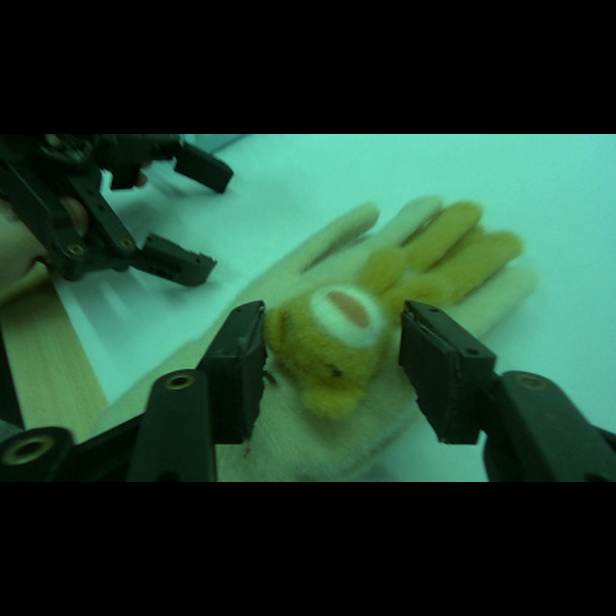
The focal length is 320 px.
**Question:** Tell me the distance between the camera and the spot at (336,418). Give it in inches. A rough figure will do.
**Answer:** 4

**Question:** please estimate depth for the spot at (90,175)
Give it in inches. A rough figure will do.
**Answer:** 7

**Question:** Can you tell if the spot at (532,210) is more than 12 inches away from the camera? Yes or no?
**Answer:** No.

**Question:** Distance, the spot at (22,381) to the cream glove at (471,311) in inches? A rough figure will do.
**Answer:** 10

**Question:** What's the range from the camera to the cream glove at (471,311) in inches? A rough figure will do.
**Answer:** 5

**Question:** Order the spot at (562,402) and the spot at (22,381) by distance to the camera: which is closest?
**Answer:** spot at (562,402)

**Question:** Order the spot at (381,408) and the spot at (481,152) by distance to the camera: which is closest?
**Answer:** spot at (381,408)

